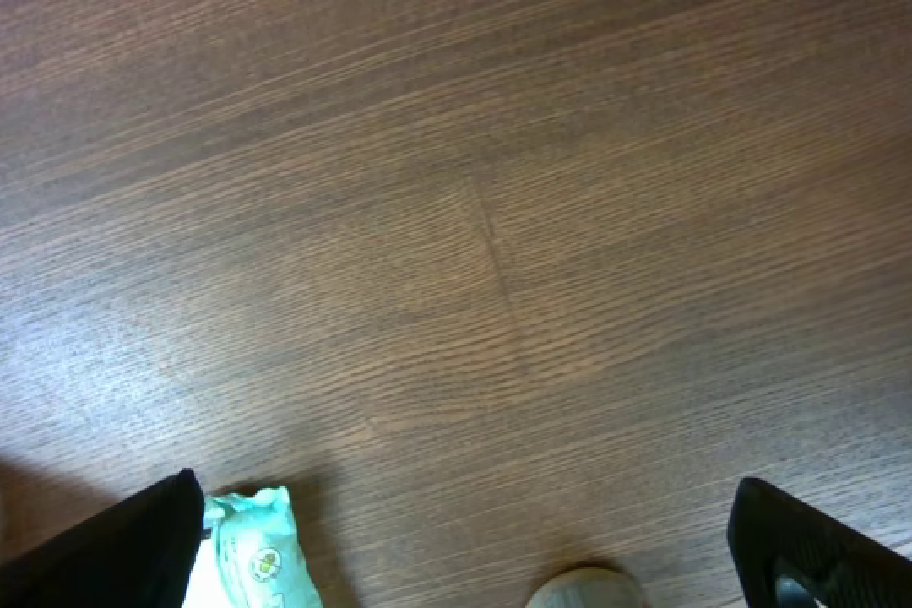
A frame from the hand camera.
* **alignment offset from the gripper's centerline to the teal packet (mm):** 79 to the left / 118 down
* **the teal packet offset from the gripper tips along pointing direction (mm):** 77
